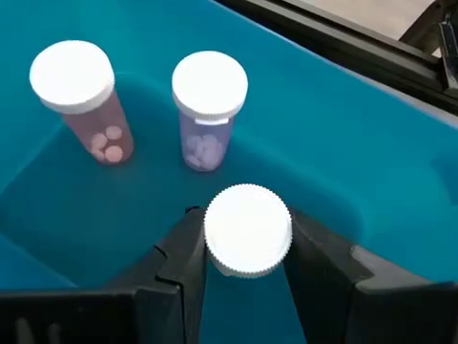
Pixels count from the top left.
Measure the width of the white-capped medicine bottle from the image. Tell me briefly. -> About 2.6 centimeters, judging by the image.
